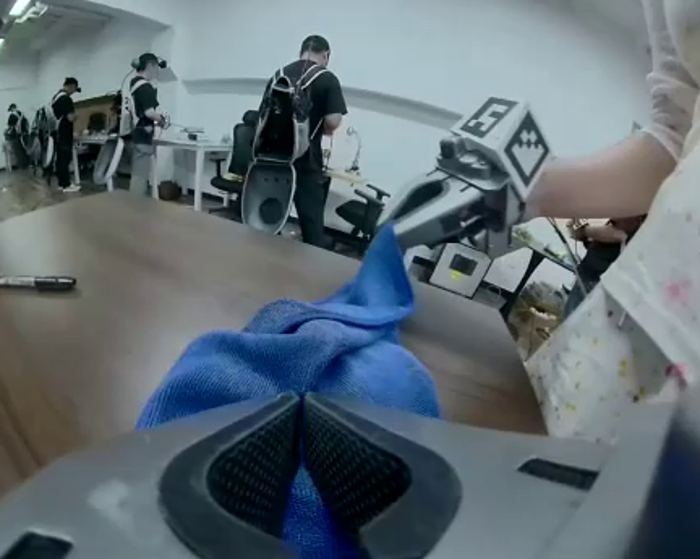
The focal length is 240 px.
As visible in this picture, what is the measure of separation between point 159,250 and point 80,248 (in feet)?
0.361

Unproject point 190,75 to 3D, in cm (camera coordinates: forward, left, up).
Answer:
(184.4, 164.0, 231.0)

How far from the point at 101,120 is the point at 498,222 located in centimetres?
449.7

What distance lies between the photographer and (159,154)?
2132 mm

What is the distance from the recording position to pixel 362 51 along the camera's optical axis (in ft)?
5.512

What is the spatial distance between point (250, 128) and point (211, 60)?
957 millimetres

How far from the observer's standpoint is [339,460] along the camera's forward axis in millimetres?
84

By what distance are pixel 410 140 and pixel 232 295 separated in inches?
90.85

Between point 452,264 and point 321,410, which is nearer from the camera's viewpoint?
point 321,410

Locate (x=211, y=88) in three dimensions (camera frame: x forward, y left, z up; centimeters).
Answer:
(197.2, 140.8, 213.1)

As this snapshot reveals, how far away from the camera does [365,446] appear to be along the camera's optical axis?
7.4 cm

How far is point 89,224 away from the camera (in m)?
0.239

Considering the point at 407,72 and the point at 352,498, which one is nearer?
the point at 352,498

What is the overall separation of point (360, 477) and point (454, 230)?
222mm

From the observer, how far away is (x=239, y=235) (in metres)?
0.338

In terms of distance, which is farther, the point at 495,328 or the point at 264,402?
the point at 495,328

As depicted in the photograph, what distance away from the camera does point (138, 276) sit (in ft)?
0.634

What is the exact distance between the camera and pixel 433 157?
2082 millimetres

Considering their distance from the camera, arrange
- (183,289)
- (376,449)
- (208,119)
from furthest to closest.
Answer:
1. (208,119)
2. (183,289)
3. (376,449)

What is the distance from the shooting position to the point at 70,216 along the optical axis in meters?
0.238

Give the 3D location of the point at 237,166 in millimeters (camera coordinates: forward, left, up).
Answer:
(2162, 1102, 1169)

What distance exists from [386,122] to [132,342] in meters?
2.405

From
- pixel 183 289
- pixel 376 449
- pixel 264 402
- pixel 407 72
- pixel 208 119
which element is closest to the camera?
pixel 376 449
